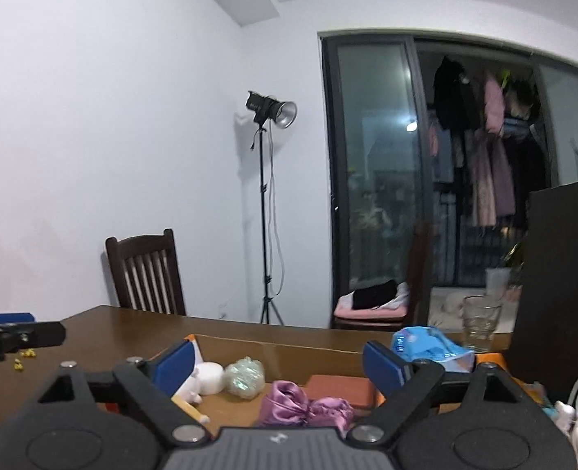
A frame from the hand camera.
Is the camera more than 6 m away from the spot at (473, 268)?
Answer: no
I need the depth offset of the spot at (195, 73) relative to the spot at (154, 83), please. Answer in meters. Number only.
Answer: 0.30
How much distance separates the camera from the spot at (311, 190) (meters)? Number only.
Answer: 1.91
